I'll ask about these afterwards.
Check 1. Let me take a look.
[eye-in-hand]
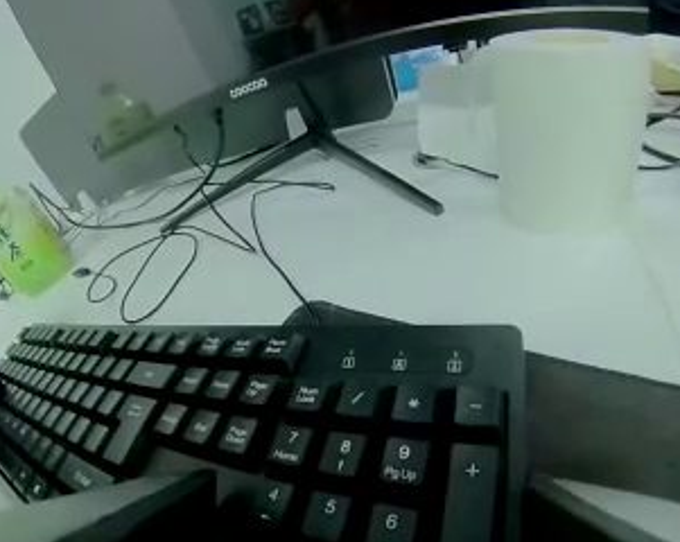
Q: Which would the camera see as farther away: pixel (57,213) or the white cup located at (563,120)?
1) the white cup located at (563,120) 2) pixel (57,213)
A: 2
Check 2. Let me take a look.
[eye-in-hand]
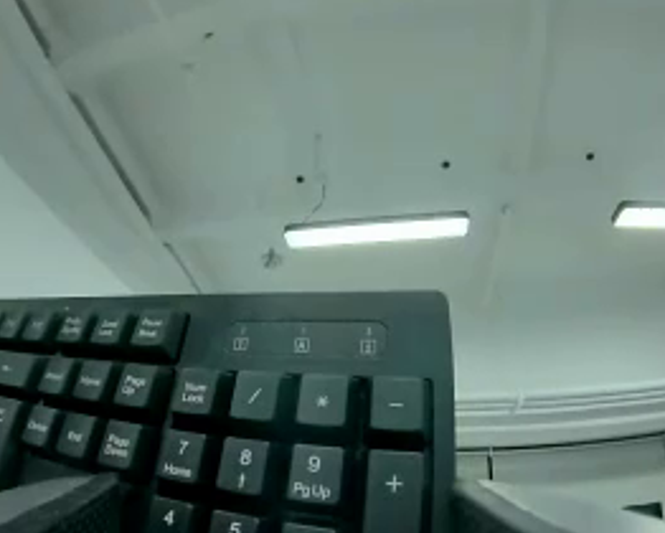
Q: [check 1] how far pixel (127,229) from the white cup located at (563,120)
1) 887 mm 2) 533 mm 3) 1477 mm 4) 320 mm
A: 2
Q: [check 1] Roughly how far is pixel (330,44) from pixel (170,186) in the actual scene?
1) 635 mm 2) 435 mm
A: 2
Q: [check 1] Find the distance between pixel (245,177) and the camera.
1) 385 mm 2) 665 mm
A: 1
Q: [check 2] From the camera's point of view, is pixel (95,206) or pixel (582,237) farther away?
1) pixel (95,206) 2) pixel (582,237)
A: 2
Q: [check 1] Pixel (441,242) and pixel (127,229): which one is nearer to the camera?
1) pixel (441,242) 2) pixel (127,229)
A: 1
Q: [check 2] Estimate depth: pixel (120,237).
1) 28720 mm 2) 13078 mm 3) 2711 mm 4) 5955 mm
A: 3
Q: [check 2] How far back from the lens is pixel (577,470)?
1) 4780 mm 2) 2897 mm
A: 2
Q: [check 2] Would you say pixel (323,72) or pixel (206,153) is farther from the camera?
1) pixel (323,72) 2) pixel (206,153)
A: 2
